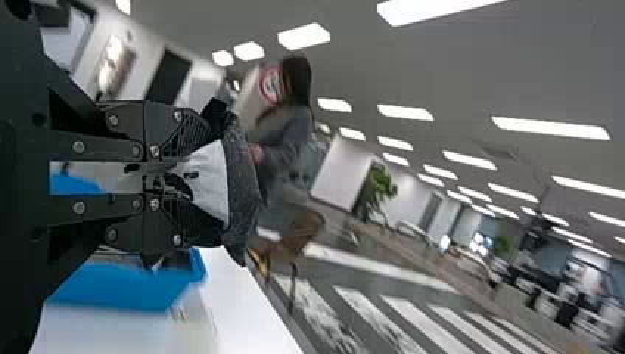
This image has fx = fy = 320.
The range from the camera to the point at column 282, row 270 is 3.2 m.
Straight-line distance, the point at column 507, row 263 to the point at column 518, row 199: 1.3 m.
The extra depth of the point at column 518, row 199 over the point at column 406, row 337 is 3.8 m.
